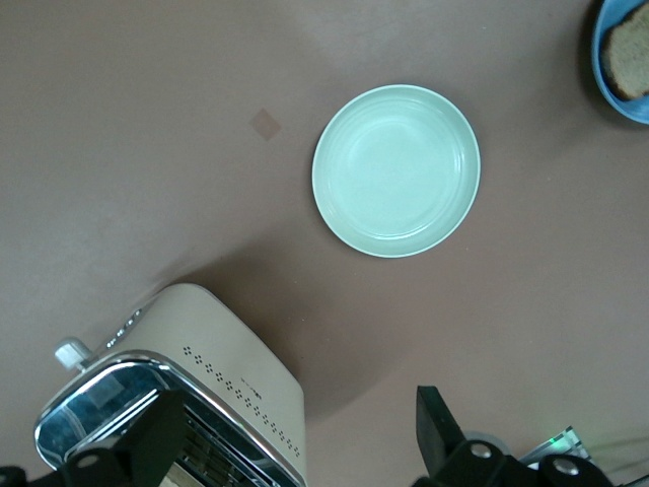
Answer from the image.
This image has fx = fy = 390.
From the gripper's fingertips, what is the position of the toaster, in cm? Axes: x right, y down, z forward.
(-12.3, 2.7, 19.9)

